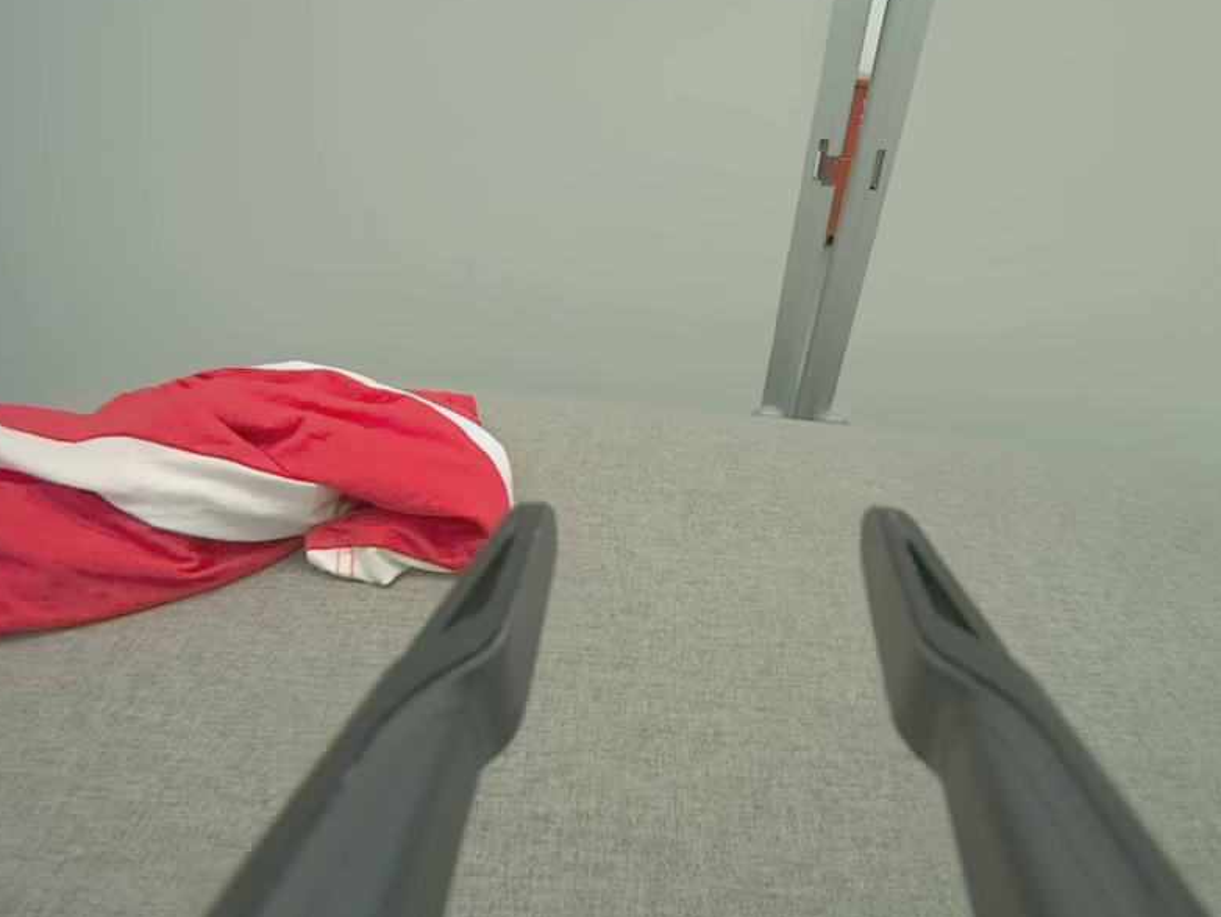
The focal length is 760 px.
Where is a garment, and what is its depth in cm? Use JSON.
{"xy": [41, 516], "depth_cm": 25.9}
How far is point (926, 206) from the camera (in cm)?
71.2
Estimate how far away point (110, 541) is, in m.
0.263
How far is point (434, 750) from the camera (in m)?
0.070
